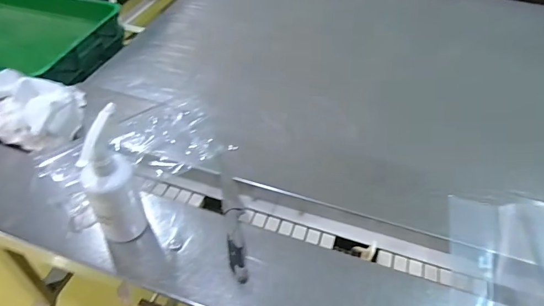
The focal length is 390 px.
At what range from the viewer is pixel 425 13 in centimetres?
120.0

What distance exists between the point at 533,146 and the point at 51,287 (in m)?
1.486

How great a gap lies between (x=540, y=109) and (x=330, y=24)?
2.199 ft

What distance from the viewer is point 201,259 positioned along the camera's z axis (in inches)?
23.89

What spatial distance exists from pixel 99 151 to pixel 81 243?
23.1 cm

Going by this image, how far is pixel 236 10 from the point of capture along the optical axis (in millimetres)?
1277

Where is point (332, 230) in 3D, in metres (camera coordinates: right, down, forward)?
(0.110, 0.140, 0.698)

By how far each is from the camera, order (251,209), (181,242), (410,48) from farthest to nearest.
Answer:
(410,48) → (251,209) → (181,242)

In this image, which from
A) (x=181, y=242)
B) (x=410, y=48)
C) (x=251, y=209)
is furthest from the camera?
(x=410, y=48)

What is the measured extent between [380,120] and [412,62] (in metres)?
0.207

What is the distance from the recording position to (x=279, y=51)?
1225 millimetres

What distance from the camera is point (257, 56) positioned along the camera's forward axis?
1.194 m

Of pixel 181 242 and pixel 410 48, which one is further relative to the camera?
pixel 410 48

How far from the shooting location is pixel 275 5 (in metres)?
1.292

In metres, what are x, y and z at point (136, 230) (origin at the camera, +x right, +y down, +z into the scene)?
(-0.218, 0.123, 0.617)

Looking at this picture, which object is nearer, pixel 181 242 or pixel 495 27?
pixel 181 242

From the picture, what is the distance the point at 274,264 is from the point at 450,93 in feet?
2.854

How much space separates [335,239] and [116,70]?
695 millimetres

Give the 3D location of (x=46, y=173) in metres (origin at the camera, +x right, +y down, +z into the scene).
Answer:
(-0.415, 0.037, 0.710)

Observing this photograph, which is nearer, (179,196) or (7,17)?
(179,196)

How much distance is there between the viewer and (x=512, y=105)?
1.122 metres

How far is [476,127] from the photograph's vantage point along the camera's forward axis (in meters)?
1.160

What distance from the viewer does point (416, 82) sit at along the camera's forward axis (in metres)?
1.233
